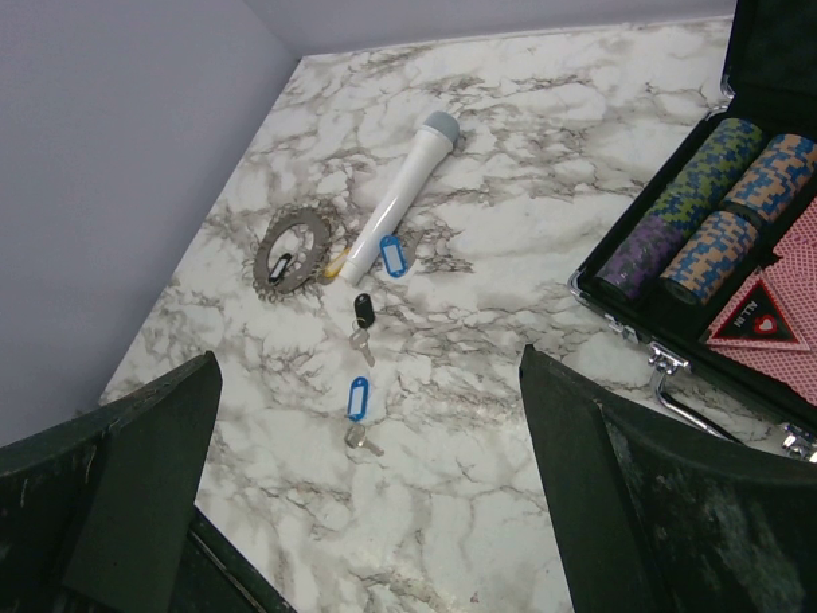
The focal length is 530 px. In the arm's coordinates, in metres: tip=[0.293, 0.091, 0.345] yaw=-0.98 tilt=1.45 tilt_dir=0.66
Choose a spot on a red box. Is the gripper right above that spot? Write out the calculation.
Red box: pixel (789, 239)
Where the gripper would land: (614, 520)
Gap right in the image ≈ 0.170 m
Gap up in the image ≈ 0.171 m
Image right, in the arm's axes = (cos(yaw), sin(yaw)) = (cos(-0.98), sin(-0.98)) = (0.557, -0.830)
Image up, in the arm's axes = (-sin(yaw), cos(yaw)) = (0.830, 0.557)
Move = gap right * image right + gap up * image up = 0.170 * (0.557, -0.830) + 0.171 * (0.830, 0.557) = (0.237, -0.046) m
New position = tip + move = (0.293, 0.091) + (0.237, -0.046) = (0.530, 0.045) m
Length of the move = sqrt(0.237^2 + (-0.046)^2) = 0.241 m
Lined up (within 0.02 m)? 0.241 >= 0.02, so no
